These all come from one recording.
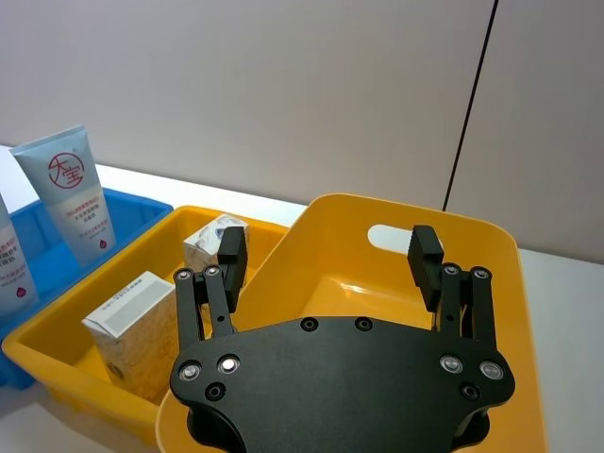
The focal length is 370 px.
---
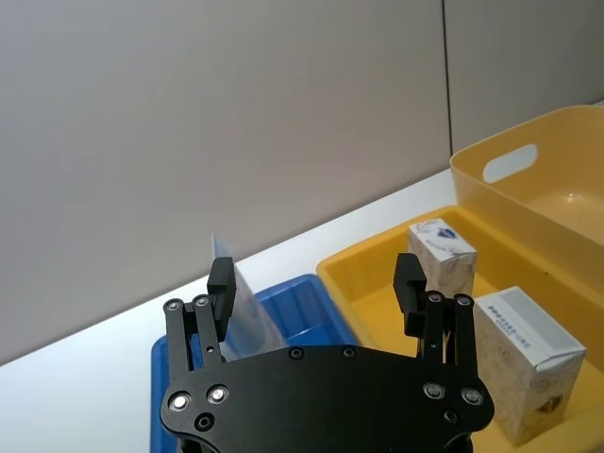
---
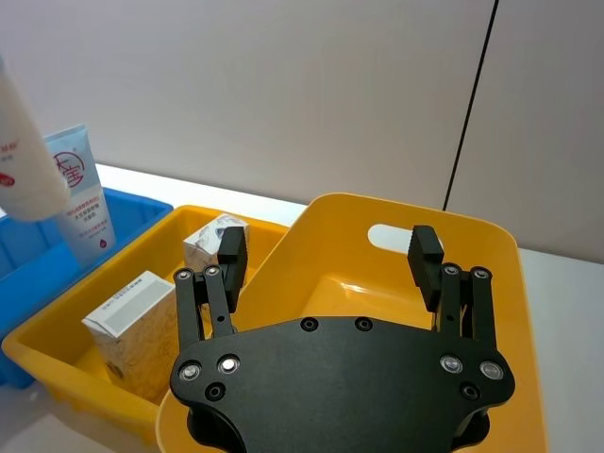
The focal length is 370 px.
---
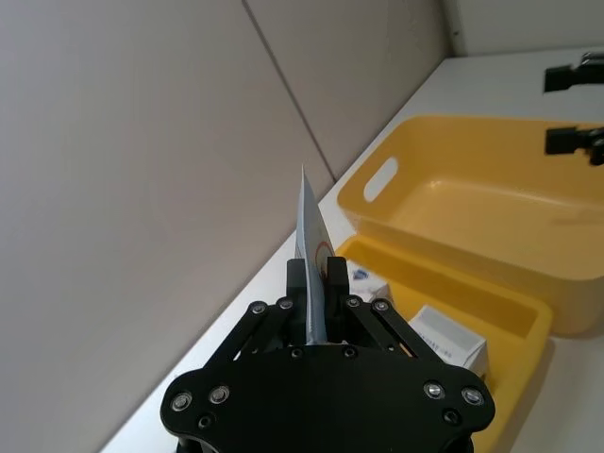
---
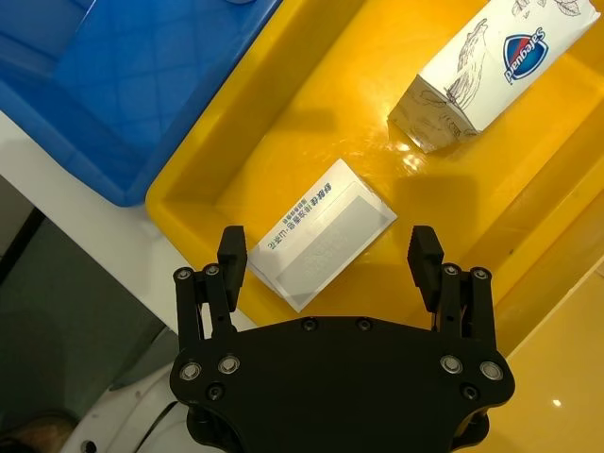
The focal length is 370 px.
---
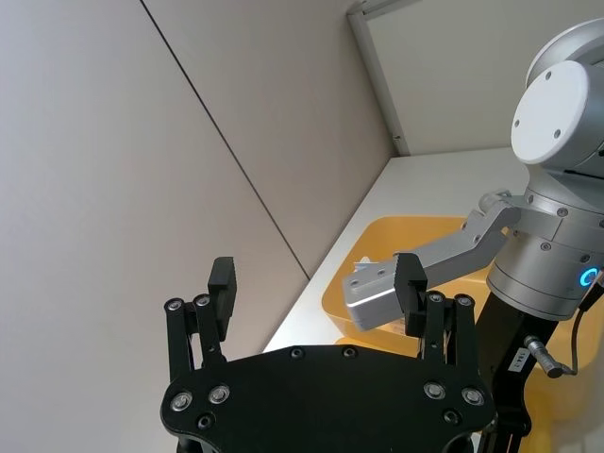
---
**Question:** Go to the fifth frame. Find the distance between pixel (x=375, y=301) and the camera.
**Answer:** about 255 millimeters

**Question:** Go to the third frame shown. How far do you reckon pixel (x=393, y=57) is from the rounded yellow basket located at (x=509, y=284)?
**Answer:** about 296 millimeters

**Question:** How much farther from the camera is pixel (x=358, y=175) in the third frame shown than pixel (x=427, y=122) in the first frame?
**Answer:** 73 millimeters

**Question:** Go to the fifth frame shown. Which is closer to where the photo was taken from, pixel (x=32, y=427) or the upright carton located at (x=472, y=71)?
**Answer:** the upright carton located at (x=472, y=71)

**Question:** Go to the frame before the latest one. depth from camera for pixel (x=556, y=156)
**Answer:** about 220 millimeters

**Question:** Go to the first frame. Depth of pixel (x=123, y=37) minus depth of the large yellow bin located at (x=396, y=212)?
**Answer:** about 164 millimeters

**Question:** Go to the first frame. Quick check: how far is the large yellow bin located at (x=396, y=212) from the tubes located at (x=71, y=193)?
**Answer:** about 349 millimeters

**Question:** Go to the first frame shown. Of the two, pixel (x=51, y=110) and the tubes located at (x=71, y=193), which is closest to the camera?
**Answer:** the tubes located at (x=71, y=193)

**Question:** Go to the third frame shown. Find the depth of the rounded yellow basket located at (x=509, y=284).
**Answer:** about 295 millimeters

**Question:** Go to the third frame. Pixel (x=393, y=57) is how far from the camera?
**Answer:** about 443 millimeters

